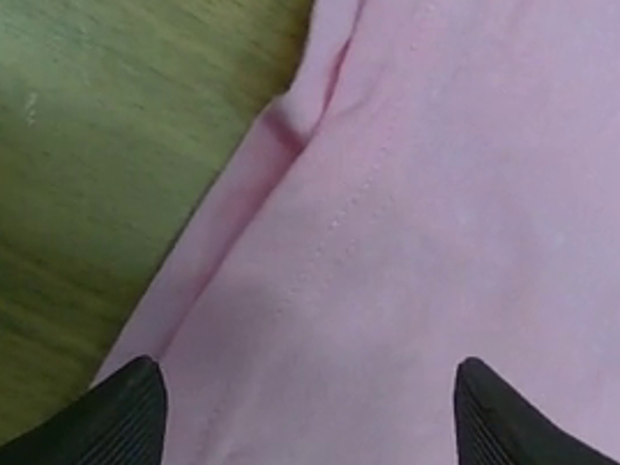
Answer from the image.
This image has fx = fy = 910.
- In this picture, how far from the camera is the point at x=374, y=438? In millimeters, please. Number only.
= 188
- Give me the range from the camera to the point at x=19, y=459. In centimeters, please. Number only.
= 10.0
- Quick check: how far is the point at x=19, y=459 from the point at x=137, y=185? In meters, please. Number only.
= 0.074
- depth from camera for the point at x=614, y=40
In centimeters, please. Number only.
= 20.1
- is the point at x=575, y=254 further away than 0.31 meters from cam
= Nope
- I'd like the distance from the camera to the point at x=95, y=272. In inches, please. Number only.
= 6.5
